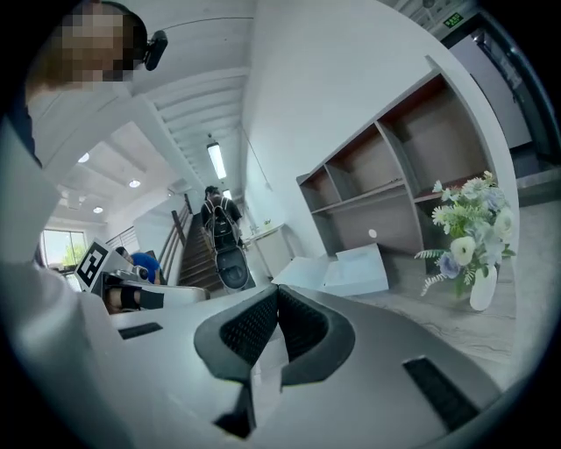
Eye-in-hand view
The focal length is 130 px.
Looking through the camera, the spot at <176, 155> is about 163 centimeters away.
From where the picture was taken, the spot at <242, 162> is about 279 centimeters away.
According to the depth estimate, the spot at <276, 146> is 121 centimeters from the camera.
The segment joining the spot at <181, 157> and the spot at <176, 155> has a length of 12 centimeters.
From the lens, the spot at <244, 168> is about 278 centimeters away.
